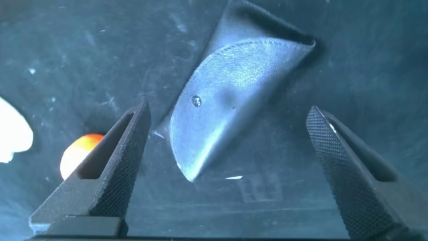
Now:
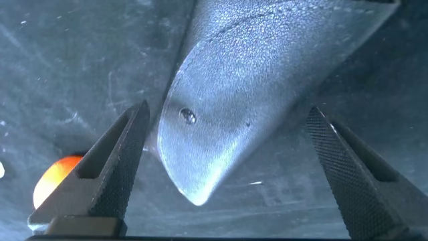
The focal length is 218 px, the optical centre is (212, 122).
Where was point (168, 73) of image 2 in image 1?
[186, 76]
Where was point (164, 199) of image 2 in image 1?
[159, 187]
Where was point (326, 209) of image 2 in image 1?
[292, 212]
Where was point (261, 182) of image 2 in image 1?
[240, 177]
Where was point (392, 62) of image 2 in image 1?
[328, 87]
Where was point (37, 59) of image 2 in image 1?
[101, 55]
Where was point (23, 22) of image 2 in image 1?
[102, 30]
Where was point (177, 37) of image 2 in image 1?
[197, 53]
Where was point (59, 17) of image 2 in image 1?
[127, 31]
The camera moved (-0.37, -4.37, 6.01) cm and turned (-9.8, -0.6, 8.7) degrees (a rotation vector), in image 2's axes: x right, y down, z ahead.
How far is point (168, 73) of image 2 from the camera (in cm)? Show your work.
Match in image 1: (186, 76)
Lens distortion: small
Without the rotation = (186, 76) rotated by (9.8, 0.6, -8.7) degrees = (177, 40)
Disparity in y = 40 − 73 = -33 px
Pixels from centre = 40 − 122 = -82 px
Depth = (focal length × move down − pixels from centre × move ahead) ÷ disparity = (218 × (-4.37) − (-82) × 6.01) ÷ (-33) = (-952.66 − (-492.82)) ÷ (-33) = -459.84 ÷ (-33) = 13.9 cm
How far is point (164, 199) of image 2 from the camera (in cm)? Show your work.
Match in image 1: (159, 187)
Lens distortion: small
Without the rotation = (159, 187) rotated by (9.8, 0.6, -8.7) degrees = (171, 155)
Disparity in y = 155 − 199 = -44 px
Pixels from centre = 155 − 122 = 33 px
Depth = (focal length × move down − pixels from centre × move ahead) ÷ disparity = (218 × (-4.37) − 33 × 6.01) ÷ (-44) = (-952.66 − 198.33) ÷ (-44) = -1150.99 ÷ (-44) = 26.2 cm
